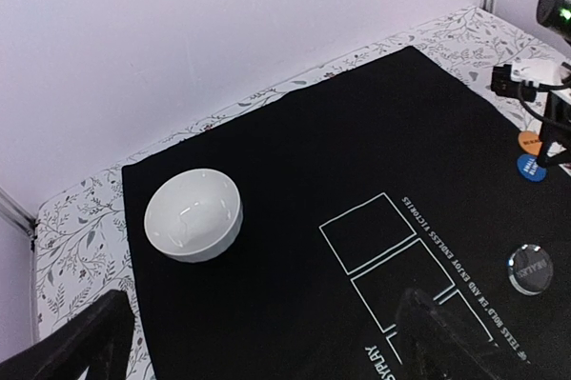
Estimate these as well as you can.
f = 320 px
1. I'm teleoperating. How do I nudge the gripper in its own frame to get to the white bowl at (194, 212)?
left 8.7cm / down 16.2cm / forward 26.5cm
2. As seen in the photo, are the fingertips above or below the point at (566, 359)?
above
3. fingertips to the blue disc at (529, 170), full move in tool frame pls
right 36.9cm / down 8.9cm / forward 23.6cm
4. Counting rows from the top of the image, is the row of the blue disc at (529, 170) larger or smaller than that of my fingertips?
smaller
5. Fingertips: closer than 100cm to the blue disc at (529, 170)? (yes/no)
yes
